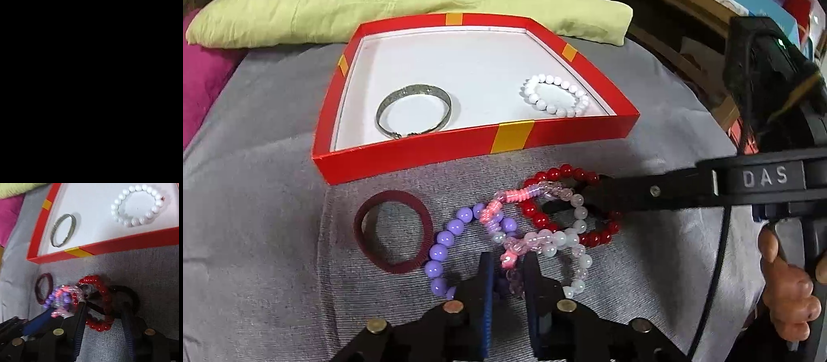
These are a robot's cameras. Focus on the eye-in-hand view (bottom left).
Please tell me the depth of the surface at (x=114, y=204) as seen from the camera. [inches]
6.4 inches
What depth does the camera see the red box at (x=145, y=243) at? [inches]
4.8 inches
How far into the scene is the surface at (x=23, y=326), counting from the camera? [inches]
6.4 inches
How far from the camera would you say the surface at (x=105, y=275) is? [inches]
6.1 inches
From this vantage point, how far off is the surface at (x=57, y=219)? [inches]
10.3 inches
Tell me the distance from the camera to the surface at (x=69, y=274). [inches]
7.6 inches
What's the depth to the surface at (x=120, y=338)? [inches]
4.9 inches
